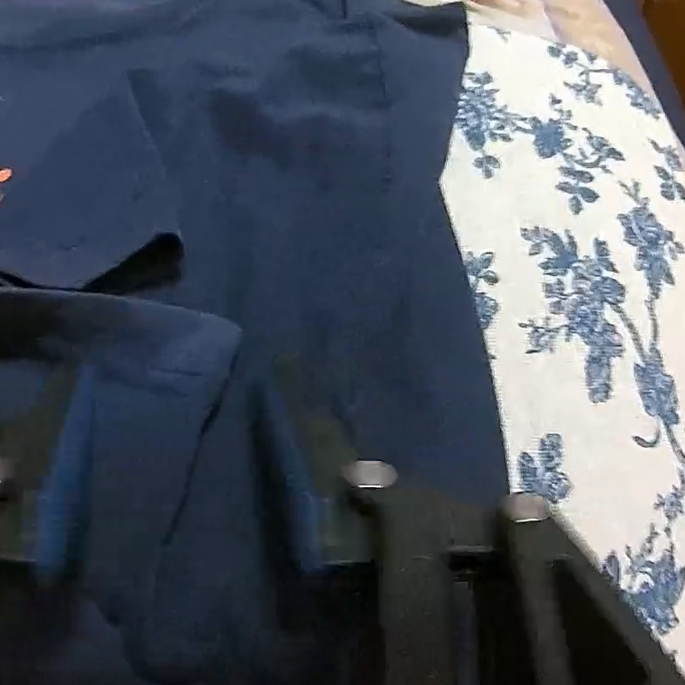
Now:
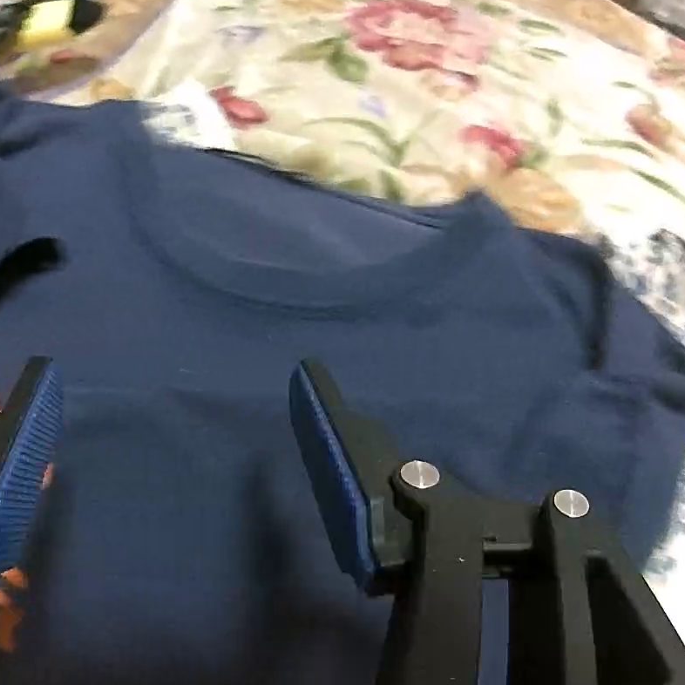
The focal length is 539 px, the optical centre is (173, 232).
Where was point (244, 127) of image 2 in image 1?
hidden
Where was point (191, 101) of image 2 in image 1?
hidden
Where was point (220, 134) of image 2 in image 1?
hidden
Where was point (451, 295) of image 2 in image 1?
[206, 10]
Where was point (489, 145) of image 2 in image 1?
hidden
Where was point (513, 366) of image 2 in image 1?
[268, 38]
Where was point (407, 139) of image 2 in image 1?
hidden
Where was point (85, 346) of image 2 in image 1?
out of view
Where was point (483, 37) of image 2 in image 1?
out of view
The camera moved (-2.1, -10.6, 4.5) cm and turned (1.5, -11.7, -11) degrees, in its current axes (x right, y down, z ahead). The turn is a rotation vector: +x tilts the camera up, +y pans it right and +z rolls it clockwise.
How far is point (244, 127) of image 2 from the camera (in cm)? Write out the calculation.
Match in image 1: hidden, so can't triangulate
Depth ≈ 66.0 cm
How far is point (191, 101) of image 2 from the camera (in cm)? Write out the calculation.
Match in image 1: hidden, so can't triangulate
Depth ≈ 69.0 cm
